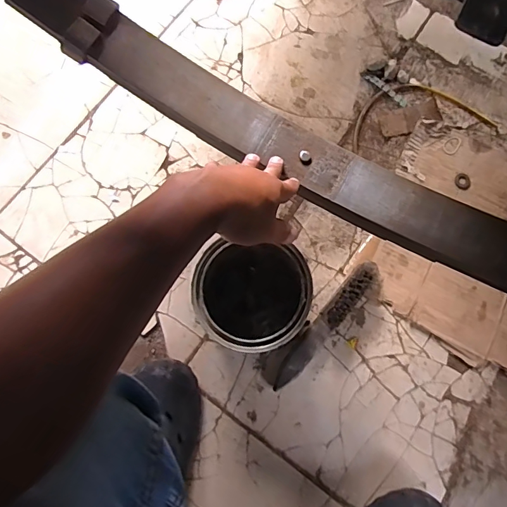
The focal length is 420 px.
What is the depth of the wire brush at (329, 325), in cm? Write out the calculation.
Edges: (375, 265), (272, 387)
True size across the line of sight ≈ 24.0 cm
Size in pixels = sqrt((375 - 272)^2 + (387 - 265)^2) = 160 px
Distance = focal length * true size / size in pixels = 420 * 24.0 / 160 = 63.0 cm
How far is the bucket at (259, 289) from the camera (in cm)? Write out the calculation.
Edges: (191, 296), (313, 296)
True size across the line of sight ≈ 17.3 cm
Size in pixels = 313 - 191 = 122 px
Distance = focal length * true size / size in pixels = 420 * 17.3 / 122 = 59.6 cm
